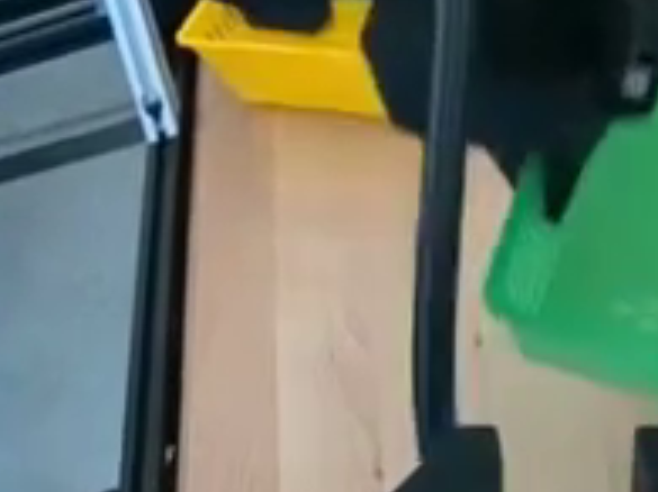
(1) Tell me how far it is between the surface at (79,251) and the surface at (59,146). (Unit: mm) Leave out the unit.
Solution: 281
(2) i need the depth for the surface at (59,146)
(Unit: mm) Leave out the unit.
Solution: 1956
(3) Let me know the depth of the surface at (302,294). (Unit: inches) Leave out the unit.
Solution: 21.0
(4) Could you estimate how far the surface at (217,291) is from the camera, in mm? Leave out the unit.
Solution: 554
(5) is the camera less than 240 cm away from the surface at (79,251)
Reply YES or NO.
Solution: YES
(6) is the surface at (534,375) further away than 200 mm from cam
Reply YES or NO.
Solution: YES
